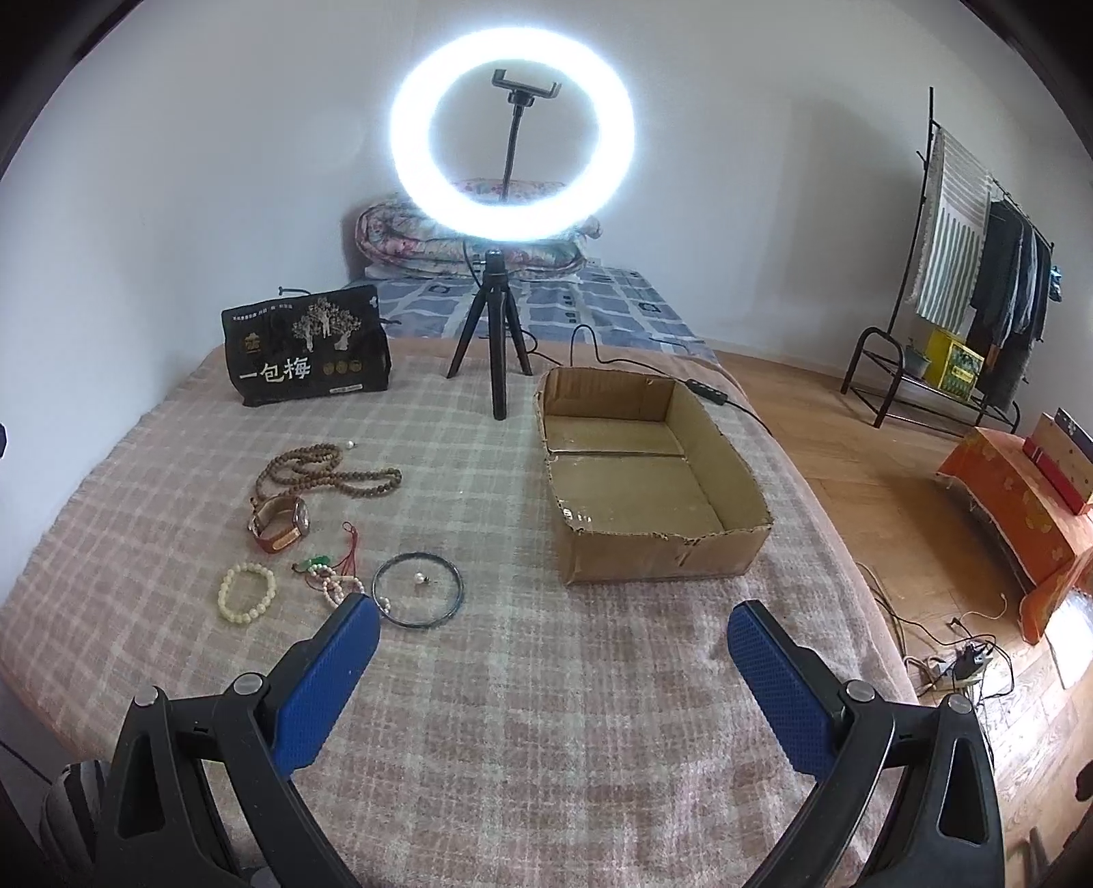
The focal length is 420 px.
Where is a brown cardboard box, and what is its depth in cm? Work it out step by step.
Pixel: (654, 494)
Edges: (549, 476), (748, 467)
Size in pixels = sqrt((748 - 549)^2 + (476 - 467)^2) = 199 px
True size ≈ 18.9 cm
Distance from the camera = focal length * true size / size in pixels = 420 * 18.9 / 199 = 39.9 cm
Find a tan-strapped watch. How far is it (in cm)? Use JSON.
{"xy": [274, 507], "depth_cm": 33.2}
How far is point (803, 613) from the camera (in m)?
0.296
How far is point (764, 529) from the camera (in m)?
0.282
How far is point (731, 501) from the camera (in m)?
0.360
